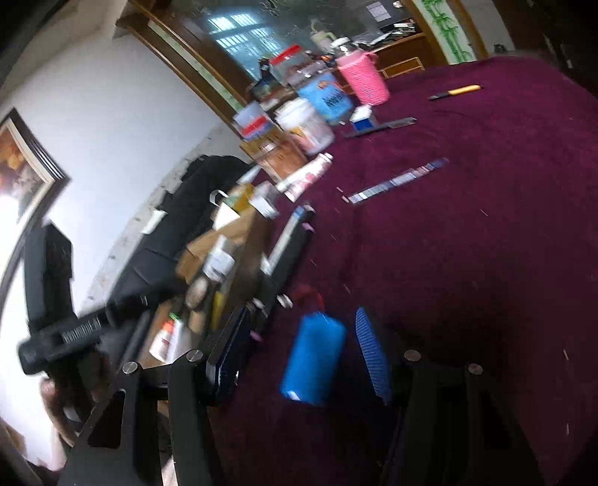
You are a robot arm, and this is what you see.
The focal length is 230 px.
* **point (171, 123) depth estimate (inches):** 51.8
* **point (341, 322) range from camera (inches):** 7.3
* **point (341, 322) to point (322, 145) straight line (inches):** 14.8
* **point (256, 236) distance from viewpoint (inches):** 12.5
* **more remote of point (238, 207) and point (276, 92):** point (276, 92)
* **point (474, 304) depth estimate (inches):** 4.8
